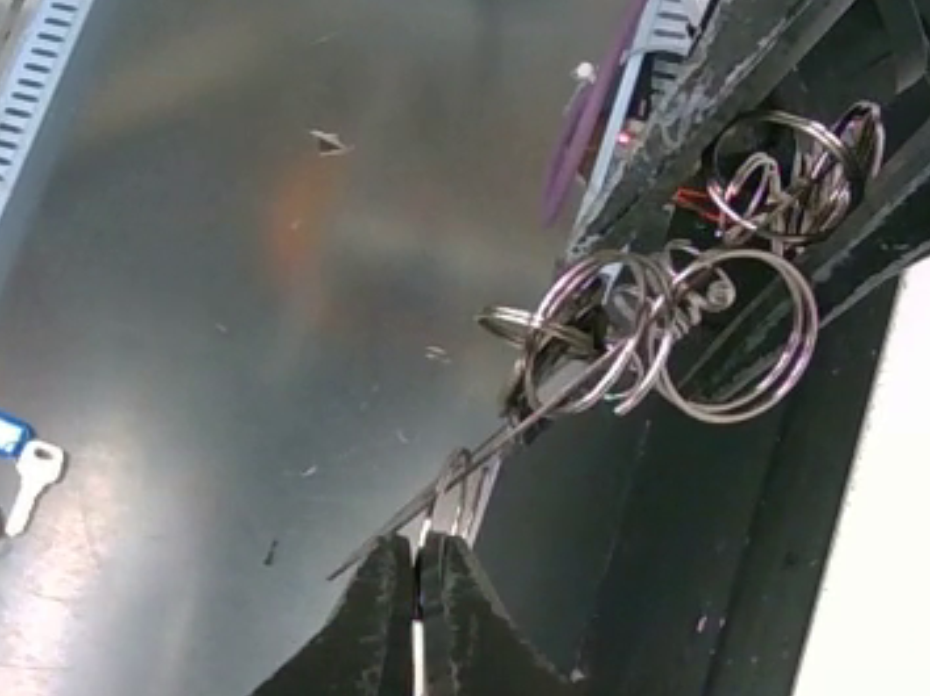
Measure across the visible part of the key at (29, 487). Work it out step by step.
Physical span ≈ 5.3 cm
Opposite edges: (8, 530), (51, 443)
Span in pixels = sqrt((51 - 8)^2 + (530 - 443)^2) = 97 px
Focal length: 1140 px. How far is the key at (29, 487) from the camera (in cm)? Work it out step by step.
Distance from the camera = focal length * physical span / span in pixels = 1140 * 5.3 / 97 = 62.3 cm
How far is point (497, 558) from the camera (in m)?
0.565
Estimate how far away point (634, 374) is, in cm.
16.6
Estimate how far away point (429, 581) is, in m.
0.126
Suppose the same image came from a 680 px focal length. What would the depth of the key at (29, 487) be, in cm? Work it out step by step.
Distance from the camera = focal length * physical span / span in pixels = 680 * 5.3 / 97 = 37.2 cm
